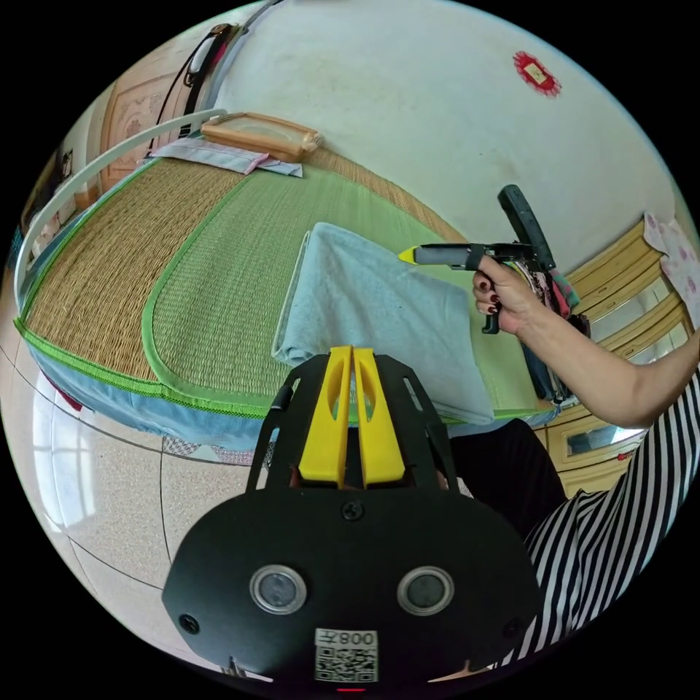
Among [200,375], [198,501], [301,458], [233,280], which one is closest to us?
[301,458]

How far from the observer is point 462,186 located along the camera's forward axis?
72.3 cm

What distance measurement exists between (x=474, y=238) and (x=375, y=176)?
71.4 cm

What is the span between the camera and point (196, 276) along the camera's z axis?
0.23 metres

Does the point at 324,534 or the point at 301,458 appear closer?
the point at 324,534

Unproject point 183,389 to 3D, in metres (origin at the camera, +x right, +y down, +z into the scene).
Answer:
(-0.189, 0.035, 0.177)

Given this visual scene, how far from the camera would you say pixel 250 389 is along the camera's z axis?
0.713 feet

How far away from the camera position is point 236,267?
0.880 ft

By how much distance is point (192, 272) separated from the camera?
0.23 m

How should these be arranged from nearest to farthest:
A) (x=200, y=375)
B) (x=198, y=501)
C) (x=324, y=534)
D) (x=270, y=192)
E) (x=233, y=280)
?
(x=324, y=534) → (x=200, y=375) → (x=233, y=280) → (x=270, y=192) → (x=198, y=501)

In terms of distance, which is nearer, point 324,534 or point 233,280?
point 324,534

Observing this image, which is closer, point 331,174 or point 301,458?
point 301,458

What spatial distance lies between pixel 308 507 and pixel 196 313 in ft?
0.88

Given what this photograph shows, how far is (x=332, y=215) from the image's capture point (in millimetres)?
453

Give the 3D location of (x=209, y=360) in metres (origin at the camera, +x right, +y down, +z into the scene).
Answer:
(-0.170, 0.004, 0.205)

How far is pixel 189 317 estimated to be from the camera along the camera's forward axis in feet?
0.67

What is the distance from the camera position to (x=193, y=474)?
0.55 meters

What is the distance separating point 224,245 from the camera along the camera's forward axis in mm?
268

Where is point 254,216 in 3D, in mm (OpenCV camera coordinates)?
(-202, -281, 324)

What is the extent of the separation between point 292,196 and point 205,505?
1049 millimetres

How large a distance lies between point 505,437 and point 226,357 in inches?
30.46

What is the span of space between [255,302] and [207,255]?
0.395 feet
